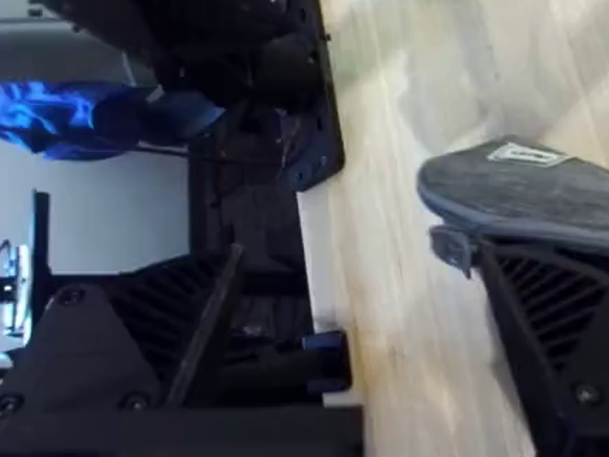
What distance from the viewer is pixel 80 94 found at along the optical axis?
1.357 meters

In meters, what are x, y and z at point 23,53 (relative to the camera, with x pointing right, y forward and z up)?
(-0.197, 0.384, 0.124)

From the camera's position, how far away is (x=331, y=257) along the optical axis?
0.437 metres

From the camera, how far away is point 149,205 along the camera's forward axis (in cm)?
248.9

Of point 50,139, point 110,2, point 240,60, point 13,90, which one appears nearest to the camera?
point 110,2

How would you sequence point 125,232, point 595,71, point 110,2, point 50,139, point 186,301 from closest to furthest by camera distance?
point 186,301 < point 110,2 < point 595,71 < point 50,139 < point 125,232

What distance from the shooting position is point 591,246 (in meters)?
0.194

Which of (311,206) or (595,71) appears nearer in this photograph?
(595,71)

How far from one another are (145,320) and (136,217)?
241.1 cm

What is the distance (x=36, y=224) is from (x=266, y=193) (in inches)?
37.90

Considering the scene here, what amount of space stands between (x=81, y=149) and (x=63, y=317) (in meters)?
1.543

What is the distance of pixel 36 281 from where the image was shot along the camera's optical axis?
131.0 cm

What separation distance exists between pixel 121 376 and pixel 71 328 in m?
0.024

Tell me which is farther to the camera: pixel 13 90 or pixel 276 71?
pixel 13 90

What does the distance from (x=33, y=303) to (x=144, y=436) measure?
4.392ft

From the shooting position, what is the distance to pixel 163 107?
65.80 inches

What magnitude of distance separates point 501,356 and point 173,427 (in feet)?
0.814

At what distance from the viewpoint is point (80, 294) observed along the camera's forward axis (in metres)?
0.153

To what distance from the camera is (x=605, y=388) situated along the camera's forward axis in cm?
10.9

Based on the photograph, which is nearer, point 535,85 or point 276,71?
point 535,85

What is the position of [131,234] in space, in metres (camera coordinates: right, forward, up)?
(-0.771, 2.427, -0.027)

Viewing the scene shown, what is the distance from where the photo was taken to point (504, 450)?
0.300 metres

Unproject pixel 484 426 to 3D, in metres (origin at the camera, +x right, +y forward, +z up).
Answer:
(0.110, 0.311, -0.121)
